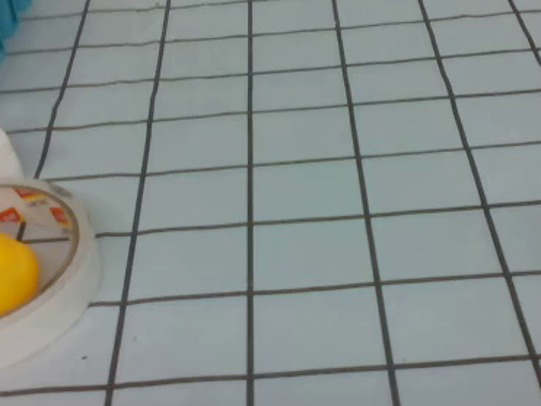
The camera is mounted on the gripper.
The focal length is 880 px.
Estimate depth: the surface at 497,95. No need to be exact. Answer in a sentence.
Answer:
The depth is 39 centimeters.
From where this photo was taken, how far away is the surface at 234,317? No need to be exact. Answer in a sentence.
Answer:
The surface at 234,317 sits about 30 centimeters away.
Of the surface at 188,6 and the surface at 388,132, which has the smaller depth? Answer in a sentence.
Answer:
The surface at 388,132 is nearer.
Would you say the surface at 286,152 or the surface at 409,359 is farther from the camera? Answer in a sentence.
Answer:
The surface at 286,152 is more distant.
